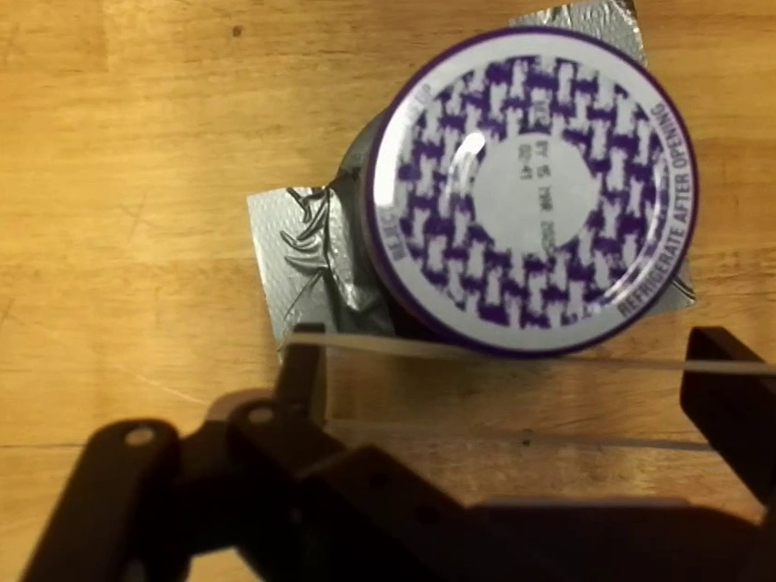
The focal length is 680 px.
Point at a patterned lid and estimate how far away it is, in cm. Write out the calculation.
Position in the image: (529, 190)
Opposite edges: (366, 188), (696, 195)
Size in the image = sqrt((696 - 366)^2 + (195 - 188)^2) = 330 px
Physical size: about 6.4 cm
Distance = focal length * physical size / size in the image = 680 * 6.4 / 330 = 13.2 cm
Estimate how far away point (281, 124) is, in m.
0.269
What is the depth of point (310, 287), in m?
0.268
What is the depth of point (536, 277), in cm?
13.3
